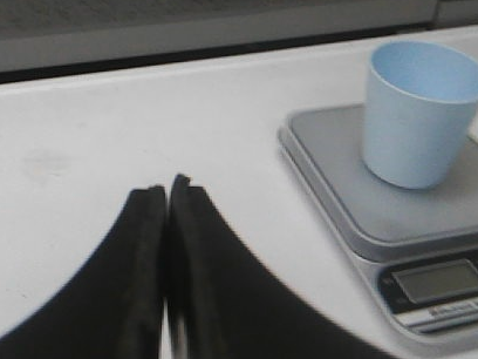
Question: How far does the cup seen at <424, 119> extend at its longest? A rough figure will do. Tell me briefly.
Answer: It comes to about 0.10 m.

